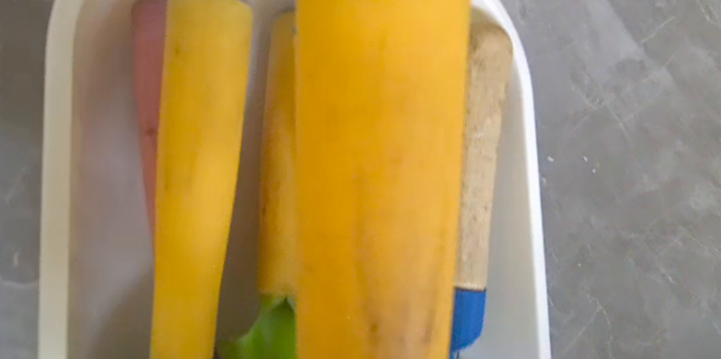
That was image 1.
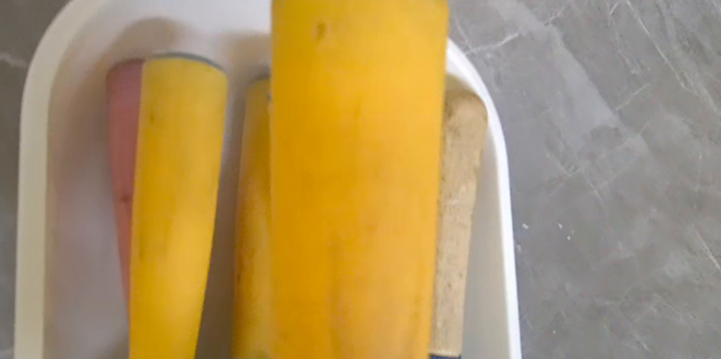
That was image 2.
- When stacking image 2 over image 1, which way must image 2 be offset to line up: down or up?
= up
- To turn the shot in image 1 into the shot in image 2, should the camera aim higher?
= yes
